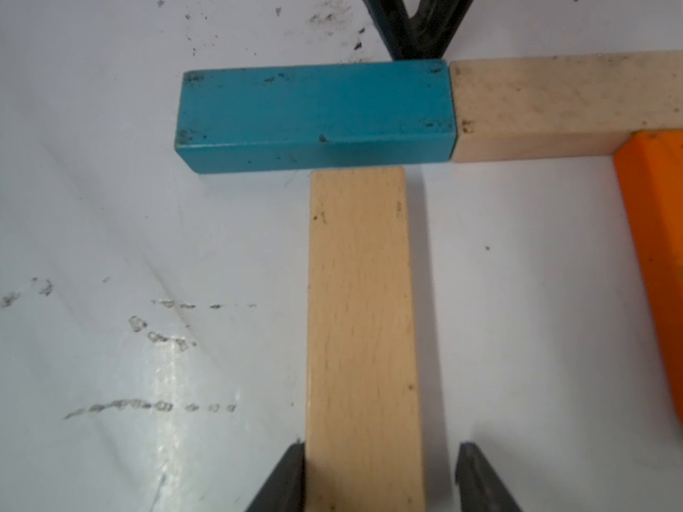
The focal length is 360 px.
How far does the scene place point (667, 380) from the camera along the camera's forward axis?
9.4cm

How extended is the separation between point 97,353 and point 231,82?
0.089 m

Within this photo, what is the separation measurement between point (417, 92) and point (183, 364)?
0.355 feet

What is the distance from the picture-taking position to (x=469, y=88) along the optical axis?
0.115 meters

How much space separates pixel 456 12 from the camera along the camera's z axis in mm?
113

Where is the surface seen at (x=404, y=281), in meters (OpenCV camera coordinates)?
(0.018, 0.007, 0.098)

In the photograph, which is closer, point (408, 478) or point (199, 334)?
point (408, 478)

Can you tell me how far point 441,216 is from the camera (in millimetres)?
116

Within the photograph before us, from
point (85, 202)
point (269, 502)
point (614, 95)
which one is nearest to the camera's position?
point (269, 502)

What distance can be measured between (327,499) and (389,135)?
3.78 inches

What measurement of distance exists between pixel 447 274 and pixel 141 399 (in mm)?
97

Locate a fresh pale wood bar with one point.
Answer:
(363,341)

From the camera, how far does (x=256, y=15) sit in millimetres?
152

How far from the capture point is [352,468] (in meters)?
0.086

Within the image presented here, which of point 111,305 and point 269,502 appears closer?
point 269,502

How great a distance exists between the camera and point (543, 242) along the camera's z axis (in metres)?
0.110

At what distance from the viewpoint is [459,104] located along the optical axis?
0.113m

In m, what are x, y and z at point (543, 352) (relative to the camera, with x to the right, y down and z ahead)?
(0.061, 0.027, 0.100)
